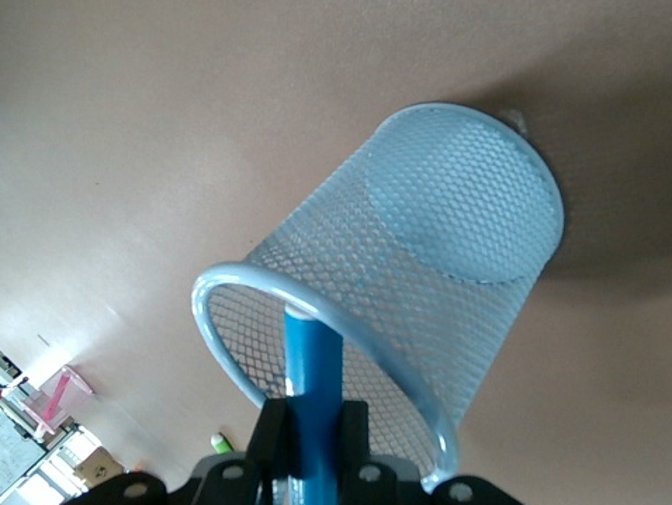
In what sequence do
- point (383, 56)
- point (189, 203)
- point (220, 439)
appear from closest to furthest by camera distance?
point (383, 56)
point (189, 203)
point (220, 439)

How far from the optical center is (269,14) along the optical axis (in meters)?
0.206

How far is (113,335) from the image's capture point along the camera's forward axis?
0.698 meters

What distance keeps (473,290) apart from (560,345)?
10.4 cm

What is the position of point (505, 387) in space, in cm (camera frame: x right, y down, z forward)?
(8.5, 6.8, 27.2)

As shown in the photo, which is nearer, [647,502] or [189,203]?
[647,502]

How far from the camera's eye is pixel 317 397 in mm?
146

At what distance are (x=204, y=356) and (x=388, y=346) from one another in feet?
1.428

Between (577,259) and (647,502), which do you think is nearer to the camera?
(577,259)

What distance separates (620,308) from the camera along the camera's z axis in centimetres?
19.7

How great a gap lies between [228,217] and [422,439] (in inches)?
7.79

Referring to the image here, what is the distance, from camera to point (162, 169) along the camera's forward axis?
335 millimetres

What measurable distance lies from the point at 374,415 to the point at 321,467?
43 mm

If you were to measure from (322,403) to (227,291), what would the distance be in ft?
0.160

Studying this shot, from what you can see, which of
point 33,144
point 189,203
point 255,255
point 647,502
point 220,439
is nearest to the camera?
point 255,255

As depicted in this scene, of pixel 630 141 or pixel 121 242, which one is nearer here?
pixel 630 141

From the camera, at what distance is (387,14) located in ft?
0.577

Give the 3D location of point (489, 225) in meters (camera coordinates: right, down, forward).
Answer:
(0.045, -0.008, 0.157)

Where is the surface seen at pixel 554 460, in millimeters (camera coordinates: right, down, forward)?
(117, 111, 288)

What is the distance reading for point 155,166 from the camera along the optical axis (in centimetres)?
33.8

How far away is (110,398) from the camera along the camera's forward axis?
1055 mm

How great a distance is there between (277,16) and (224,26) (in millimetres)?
32

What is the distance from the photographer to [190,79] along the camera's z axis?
0.857ft
